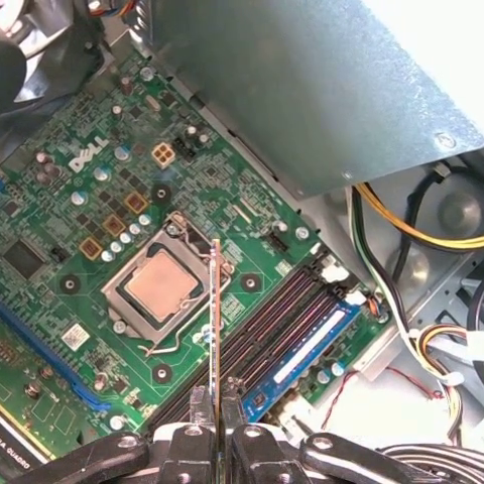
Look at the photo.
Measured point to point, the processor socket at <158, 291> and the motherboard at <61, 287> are 5.8cm apart.
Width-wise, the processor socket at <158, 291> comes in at 6.9cm.
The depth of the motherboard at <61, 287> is 23.6cm.
